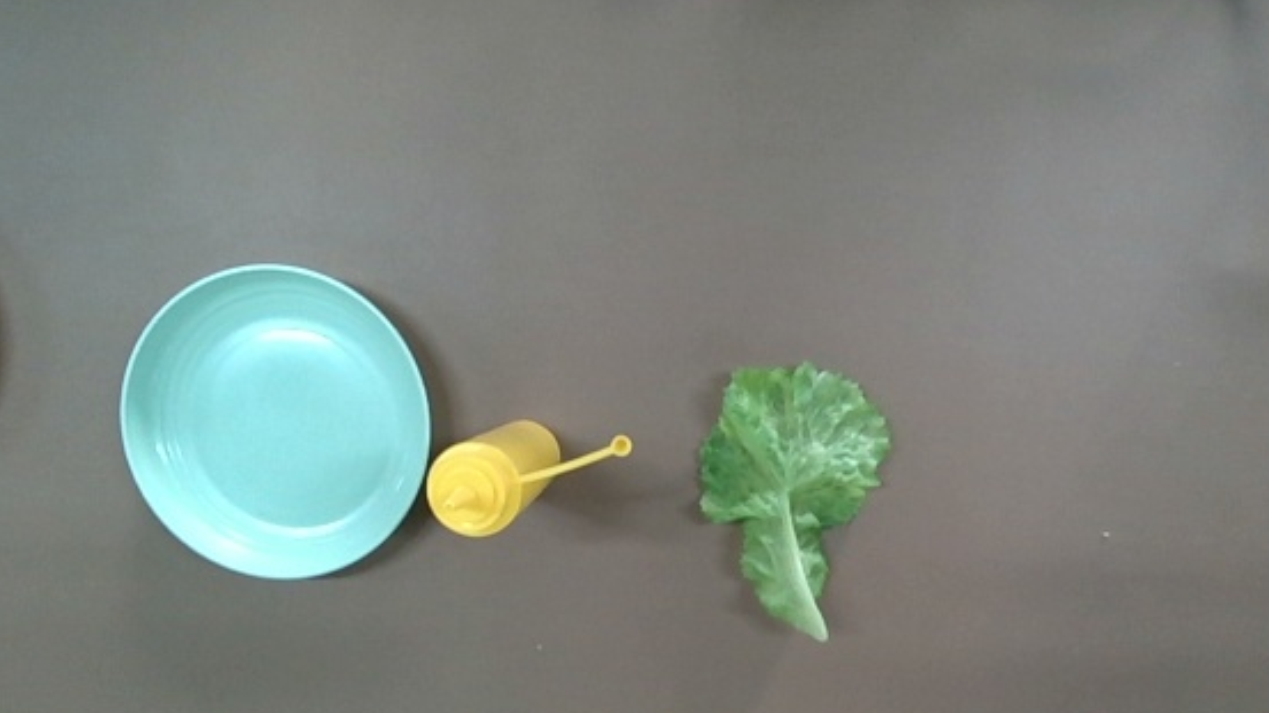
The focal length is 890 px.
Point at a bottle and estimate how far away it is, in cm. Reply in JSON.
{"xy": [494, 482], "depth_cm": 43.5}
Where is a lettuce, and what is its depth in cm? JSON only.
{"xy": [795, 464], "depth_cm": 56.0}
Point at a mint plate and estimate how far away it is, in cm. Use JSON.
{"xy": [276, 420], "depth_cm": 57.7}
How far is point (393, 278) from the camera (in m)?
0.570
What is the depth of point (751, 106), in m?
0.553
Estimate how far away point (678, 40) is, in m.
0.549
